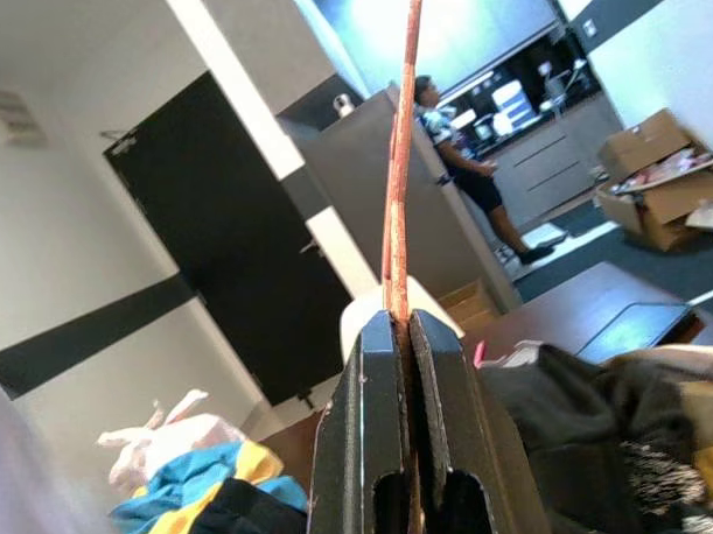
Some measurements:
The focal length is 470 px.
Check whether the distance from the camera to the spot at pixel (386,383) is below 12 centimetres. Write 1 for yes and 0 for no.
1

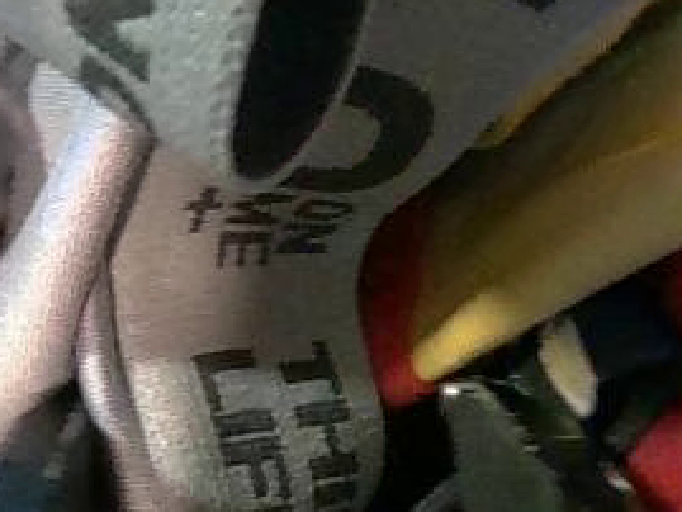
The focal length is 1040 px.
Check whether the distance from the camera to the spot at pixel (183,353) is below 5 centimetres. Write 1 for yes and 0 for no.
0

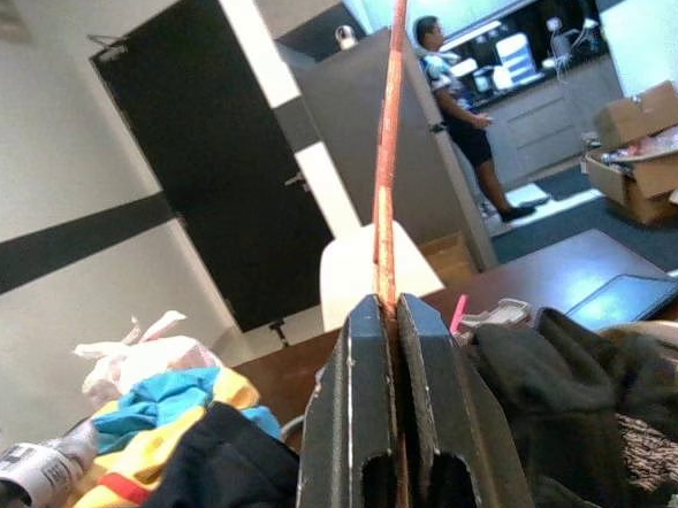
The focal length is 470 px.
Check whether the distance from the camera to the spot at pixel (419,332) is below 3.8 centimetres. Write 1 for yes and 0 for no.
0

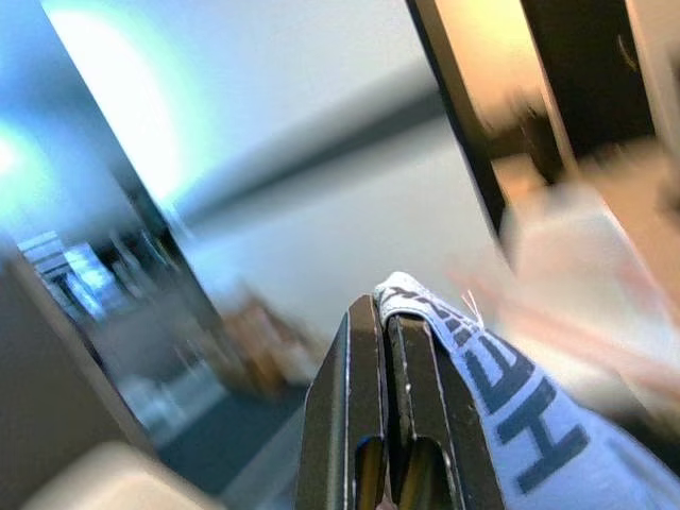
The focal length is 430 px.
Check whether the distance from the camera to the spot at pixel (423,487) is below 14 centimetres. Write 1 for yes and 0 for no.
1

